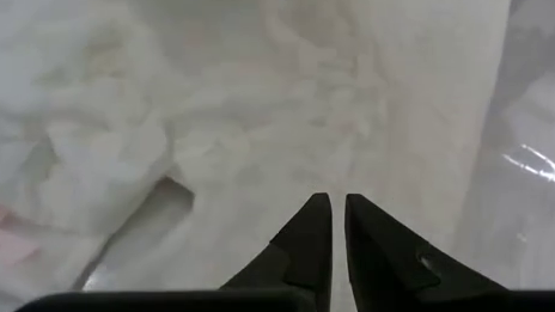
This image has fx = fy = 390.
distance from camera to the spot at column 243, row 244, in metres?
It's roughly 0.154 m from the lens.
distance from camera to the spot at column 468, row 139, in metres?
It's roughly 0.237 m from the lens.
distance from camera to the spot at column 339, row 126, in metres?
It's roughly 0.211 m from the lens.
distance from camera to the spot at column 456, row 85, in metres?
It's roughly 0.262 m from the lens.
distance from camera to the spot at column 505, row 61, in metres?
It's roughly 0.303 m from the lens.
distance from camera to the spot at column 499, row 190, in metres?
It's roughly 0.225 m from the lens.
